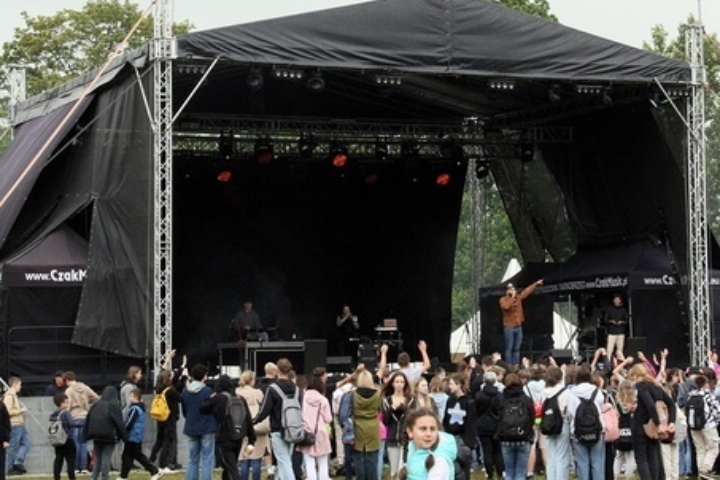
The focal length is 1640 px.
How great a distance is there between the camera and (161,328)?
2398 centimetres

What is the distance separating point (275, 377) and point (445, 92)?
12902 mm

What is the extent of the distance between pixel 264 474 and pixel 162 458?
4.67 feet

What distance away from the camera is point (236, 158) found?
29.5 metres

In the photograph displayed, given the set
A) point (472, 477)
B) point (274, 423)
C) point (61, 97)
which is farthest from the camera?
point (61, 97)

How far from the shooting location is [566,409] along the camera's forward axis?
50.0 feet

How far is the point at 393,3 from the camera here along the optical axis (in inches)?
921

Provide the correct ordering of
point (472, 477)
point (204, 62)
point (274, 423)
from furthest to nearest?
1. point (204, 62)
2. point (472, 477)
3. point (274, 423)

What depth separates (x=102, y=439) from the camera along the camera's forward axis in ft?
63.0

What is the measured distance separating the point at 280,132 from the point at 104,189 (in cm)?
465

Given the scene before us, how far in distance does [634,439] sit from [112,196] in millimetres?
10876

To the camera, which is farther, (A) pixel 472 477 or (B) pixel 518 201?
(B) pixel 518 201

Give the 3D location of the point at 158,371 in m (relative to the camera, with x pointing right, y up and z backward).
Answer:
(-2.68, -1.74, -21.85)

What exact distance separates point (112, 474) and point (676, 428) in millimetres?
7526

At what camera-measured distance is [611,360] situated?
24.0 metres

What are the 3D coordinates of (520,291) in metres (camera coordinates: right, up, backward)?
(2.81, -0.90, -28.66)

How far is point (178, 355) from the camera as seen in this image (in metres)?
28.6

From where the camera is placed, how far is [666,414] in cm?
1602

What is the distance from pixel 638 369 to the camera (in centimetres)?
1573

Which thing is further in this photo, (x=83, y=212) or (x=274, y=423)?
(x=83, y=212)

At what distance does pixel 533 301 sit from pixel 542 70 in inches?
272

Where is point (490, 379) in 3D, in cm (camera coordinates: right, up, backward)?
(135, -144, -1704)

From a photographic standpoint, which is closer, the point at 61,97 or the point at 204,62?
the point at 204,62
